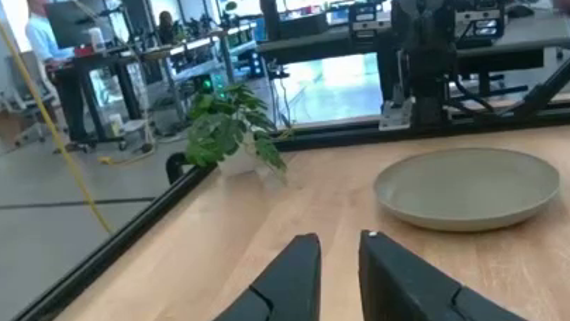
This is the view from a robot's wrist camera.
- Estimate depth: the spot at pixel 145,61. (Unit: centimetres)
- 437.7cm
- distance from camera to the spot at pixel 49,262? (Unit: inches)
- 93.5in
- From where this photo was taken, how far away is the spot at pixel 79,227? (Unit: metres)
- 2.719m
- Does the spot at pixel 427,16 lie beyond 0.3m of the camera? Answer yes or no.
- yes
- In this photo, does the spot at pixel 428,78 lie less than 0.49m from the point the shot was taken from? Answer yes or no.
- no
